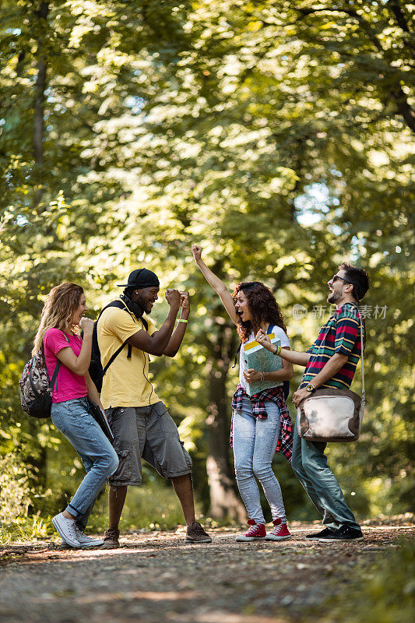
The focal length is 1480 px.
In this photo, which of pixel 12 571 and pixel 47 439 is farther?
pixel 47 439

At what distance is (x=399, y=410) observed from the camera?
87.7 ft

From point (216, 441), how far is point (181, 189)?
6.29m

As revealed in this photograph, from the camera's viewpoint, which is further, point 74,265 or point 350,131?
point 350,131

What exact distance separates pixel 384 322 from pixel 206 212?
491 cm

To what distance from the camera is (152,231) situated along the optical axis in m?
21.2

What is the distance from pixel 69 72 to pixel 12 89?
121 inches

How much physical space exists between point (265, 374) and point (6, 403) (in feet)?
16.0

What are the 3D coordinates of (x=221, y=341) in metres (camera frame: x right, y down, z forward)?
(0.25, 0.53, 26.27)

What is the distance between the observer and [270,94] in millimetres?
24000

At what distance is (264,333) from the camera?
11.7 m

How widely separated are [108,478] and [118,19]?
10488mm

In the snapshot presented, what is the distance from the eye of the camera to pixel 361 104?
2484 centimetres

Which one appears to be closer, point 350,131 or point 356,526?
point 356,526

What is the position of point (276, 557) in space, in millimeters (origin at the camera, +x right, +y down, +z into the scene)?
(436, 1544, 9305)

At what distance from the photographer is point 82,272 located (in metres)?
18.7

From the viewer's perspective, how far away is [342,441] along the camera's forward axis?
1097 centimetres

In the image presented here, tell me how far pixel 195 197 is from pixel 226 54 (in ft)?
7.43

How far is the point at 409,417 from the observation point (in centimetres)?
2669

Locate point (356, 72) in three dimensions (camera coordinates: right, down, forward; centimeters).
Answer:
(199, -320, 1983)

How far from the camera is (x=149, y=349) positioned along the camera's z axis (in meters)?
11.6

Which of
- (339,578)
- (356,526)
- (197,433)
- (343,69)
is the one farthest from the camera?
(197,433)

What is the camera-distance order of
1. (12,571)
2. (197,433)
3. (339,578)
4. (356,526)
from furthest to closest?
1. (197,433)
2. (356,526)
3. (12,571)
4. (339,578)
